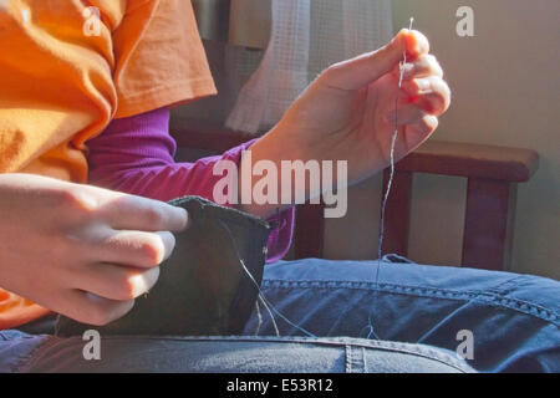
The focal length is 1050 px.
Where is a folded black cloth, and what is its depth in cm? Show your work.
Position in the image: (198, 279)
Edges: (56, 333), (268, 224)
Apparent span = sqrt((268 - 56)**2 + (333 - 224)**2) = 238 px
True span ~ 19.7 cm
Distance from the camera = focal length * true span / apparent span = 1050 * 19.7 / 238 = 86.9 cm
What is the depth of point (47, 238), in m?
0.763
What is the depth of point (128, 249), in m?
0.744
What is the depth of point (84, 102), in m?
0.983
